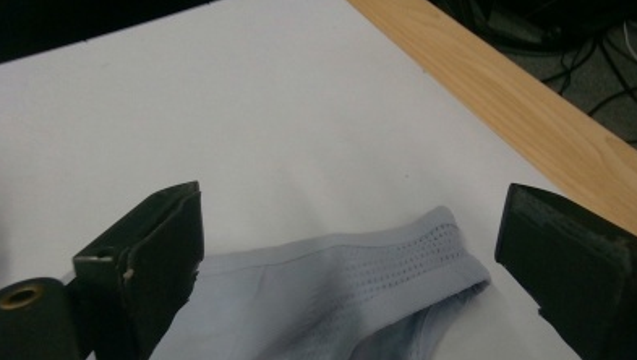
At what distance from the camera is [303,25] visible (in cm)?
33.7

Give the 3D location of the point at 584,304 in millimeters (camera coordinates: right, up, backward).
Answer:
(52, -24, -69)

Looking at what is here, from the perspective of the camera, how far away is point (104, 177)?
0.239m

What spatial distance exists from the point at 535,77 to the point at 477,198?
1280mm

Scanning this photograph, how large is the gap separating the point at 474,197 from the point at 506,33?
1325mm

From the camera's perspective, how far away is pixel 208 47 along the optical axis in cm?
31.9

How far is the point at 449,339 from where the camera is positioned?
0.588 ft

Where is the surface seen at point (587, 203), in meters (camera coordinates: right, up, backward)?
(0.186, -0.016, -0.244)

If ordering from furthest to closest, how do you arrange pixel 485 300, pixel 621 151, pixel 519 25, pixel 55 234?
pixel 519 25 → pixel 621 151 → pixel 55 234 → pixel 485 300

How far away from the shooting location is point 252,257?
0.164 metres

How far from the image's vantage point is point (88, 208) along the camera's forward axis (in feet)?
0.739

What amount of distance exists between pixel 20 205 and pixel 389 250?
238 mm

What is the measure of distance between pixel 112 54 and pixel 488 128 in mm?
326

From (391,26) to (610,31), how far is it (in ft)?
4.944

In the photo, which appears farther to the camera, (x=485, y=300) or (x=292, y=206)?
(x=292, y=206)

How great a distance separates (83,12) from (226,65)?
232 mm

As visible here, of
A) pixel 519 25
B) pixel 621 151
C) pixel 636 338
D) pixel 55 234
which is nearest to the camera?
pixel 636 338

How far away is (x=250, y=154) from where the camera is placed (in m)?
0.249

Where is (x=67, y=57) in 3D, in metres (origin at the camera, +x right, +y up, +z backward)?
(-0.228, 0.111, -0.314)

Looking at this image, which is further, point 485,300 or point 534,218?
point 485,300

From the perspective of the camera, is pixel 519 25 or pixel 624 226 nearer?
pixel 624 226

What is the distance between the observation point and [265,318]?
145 millimetres

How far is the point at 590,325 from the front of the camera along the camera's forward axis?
67mm
